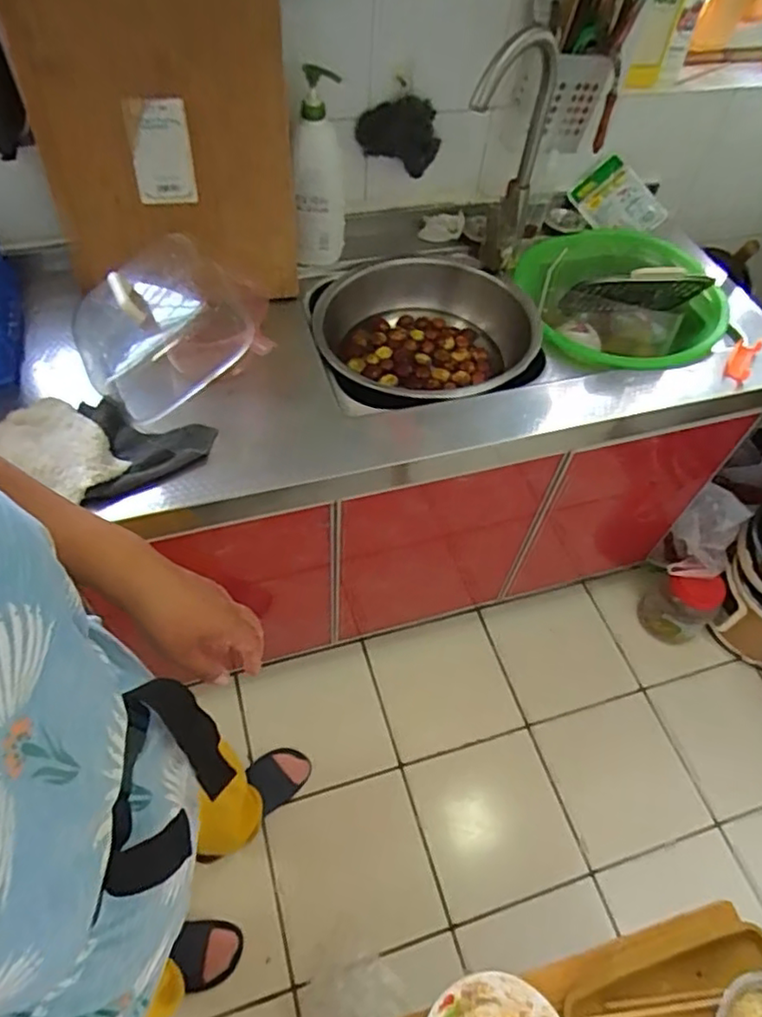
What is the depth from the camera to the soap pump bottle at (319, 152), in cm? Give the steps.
Edges: (315, 64), (321, 266)
Actual span across the view ≈ 32.4 cm
Span in the image = √((321 - 315)² + (266 - 64)²) = 202 px
Focal length ≈ 630 px
Distance = focal length · actual span / span in the image = 630 · 32.4 / 202 = 101.0 cm
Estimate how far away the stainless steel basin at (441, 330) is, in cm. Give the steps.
Edges: (312, 330), (542, 330)
Actual span across the view ≈ 39.6 cm
Span in the image = 542 - 312 = 230 px
Distance = focal length · actual span / span in the image = 630 · 39.6 / 230 = 108.5 cm
